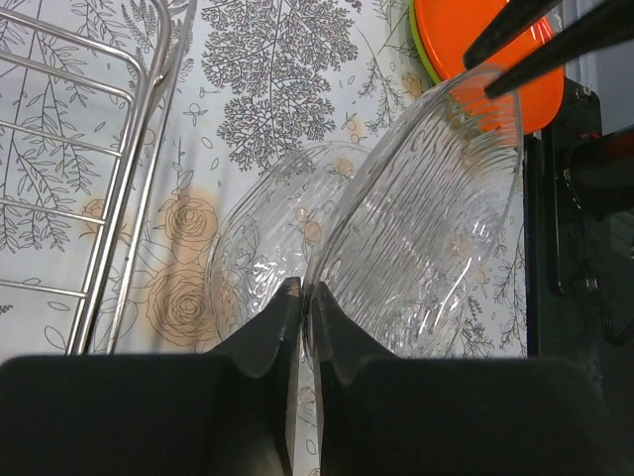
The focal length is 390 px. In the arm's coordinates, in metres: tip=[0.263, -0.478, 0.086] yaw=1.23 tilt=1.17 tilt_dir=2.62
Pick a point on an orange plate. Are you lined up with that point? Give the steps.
Orange plate: pixel (450, 24)
Going straight down, the gripper lands at: (260, 303)
Gap right in the image ≈ 0.133 m
Gap up in the image ≈ 0.213 m
Image right, in the arm's axes = (cos(yaw), sin(yaw)) = (cos(1.23), sin(1.23)) = (0.334, 0.942)
Image up, in the arm's axes = (-sin(yaw), cos(yaw)) = (-0.942, 0.334)
Move = gap right * image right + gap up * image up = 0.133 * (0.334, 0.942) + 0.213 * (-0.942, 0.334) = (-0.156, 0.196) m
Target = tip + move = (0.263, -0.478) + (-0.156, 0.196) = (0.107, -0.282) m
Distance to move = sqrt((-0.156)^2 + 0.196^2) = 0.251 m
Lined up (within 0.02 m)? 0.251 >= 0.02, so no
